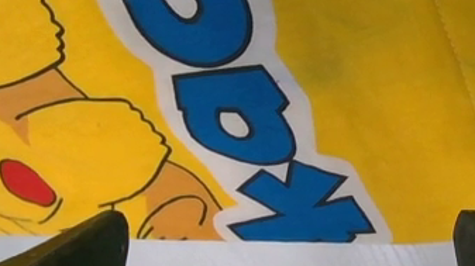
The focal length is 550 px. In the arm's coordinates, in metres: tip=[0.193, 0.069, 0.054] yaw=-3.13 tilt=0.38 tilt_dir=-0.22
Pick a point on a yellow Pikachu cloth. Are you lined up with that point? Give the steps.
Yellow Pikachu cloth: at (207, 19)
Spot straight below the gripper: (338, 118)
Error right in the image ≈ -0.043 m
Error up in the image ≈ 0.027 m
Image right, in the arm's axes = (cos(yaw), sin(yaw)) = (cos(-3.13), sin(-3.13)) = (-1.000, -0.012)
Image up, in the arm's axes = (-sin(yaw), cos(yaw)) = (0.012, -1.000)
Move = error right × image right + error up × image up = -0.043 × (-1.000, -0.012) + 0.027 × (0.012, -1.000) = (0.043, -0.026) m
New position = tip + move = (0.193, 0.069) + (0.043, -0.026) = (0.236, 0.043) m
Length of the move = √(0.043² + (-0.026)²) = 0.050 m
Lined up (within 0.02 m)? 0.050 ≥ 0.02, so no
